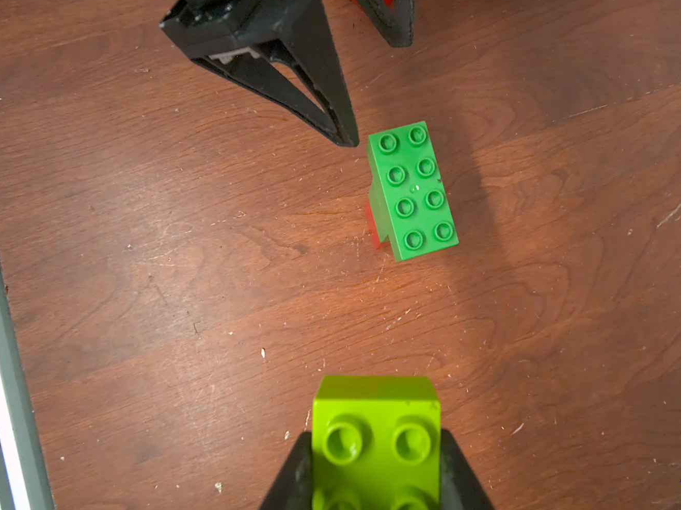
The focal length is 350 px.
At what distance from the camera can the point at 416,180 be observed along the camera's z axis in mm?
175

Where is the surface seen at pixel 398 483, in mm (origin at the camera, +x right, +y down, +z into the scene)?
(14, 51, 82)

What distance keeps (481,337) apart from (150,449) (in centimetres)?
25.0

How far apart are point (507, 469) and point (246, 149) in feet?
0.995

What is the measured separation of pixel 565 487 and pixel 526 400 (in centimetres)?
6.9

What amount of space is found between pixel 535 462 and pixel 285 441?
0.626 ft

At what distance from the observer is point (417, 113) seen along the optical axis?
27.4 centimetres

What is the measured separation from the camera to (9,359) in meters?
0.265

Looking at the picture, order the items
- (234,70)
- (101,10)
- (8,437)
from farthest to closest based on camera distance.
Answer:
(101,10) > (8,437) > (234,70)

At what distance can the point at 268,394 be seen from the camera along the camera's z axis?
0.852 ft

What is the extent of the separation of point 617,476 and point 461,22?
1.197 ft

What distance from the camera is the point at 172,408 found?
0.260 meters

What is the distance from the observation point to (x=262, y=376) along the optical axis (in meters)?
0.261

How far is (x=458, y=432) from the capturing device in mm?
255

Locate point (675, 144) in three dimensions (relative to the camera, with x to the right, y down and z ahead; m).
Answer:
(0.292, -0.090, 0.272)

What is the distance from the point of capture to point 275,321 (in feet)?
0.865

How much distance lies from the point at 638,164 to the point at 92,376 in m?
0.452

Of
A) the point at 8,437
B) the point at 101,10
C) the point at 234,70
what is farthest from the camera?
the point at 101,10

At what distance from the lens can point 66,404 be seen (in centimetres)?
26.2

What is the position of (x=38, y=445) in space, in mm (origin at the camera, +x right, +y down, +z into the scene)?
(-204, 122, 261)

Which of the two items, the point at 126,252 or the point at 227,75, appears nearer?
the point at 227,75

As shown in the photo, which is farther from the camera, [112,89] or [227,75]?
[112,89]

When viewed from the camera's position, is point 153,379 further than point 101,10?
No
